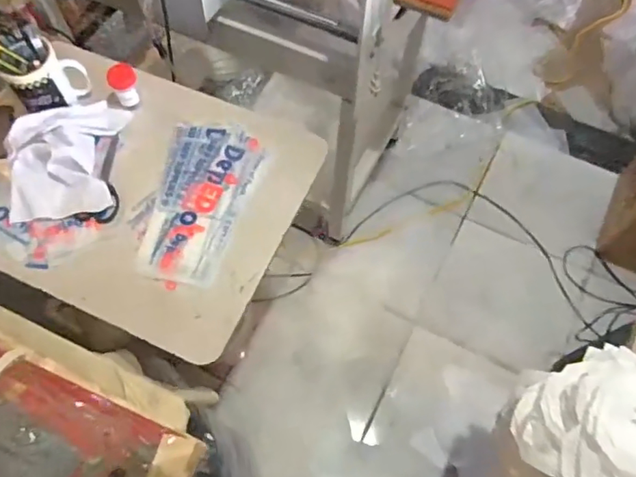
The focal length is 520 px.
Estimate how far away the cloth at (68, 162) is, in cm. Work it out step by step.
Edges: (10, 128), (125, 127)
Actual span ≈ 17.7 cm
Span in pixels = √((125 − 10)² + (128 − 127)²) = 115 px
Depth = focal length × actual span / span in pixels = 520 × 17.7 / 115 = 80.0 cm
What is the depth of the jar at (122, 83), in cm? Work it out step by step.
Edges: (121, 62), (125, 108)
Actual span ≈ 7.4 cm
Span in pixels = √((125 − 121)² + (108 − 62)²) = 46 px
Depth = focal length × actual span / span in pixels = 520 × 7.4 / 46 = 83.7 cm
